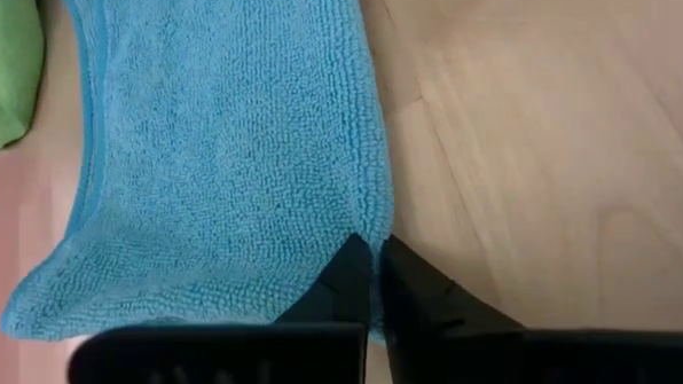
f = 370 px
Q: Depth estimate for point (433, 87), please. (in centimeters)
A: 10.4
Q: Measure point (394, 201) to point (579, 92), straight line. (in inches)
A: 2.0
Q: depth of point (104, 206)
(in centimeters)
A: 18.1
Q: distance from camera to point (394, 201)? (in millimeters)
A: 106
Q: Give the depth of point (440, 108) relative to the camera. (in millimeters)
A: 102
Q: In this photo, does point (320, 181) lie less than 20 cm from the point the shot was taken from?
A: Yes
